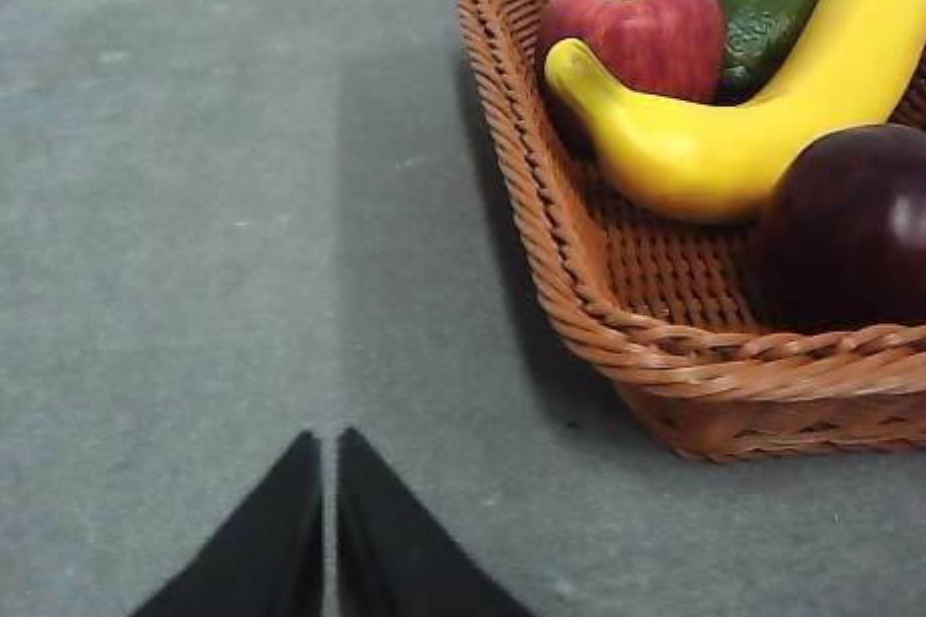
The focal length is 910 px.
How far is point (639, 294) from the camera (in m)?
0.300
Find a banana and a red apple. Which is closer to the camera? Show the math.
Banana: pixel (691, 161), depth ≈ 29.2 cm
Red apple: pixel (647, 15), depth ≈ 32.6 cm
Depths: 29.2 < 32.6
Closer: banana
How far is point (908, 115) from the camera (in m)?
0.354
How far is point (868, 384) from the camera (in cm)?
19.9
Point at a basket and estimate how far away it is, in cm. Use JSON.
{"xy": [643, 292], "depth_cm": 30.0}
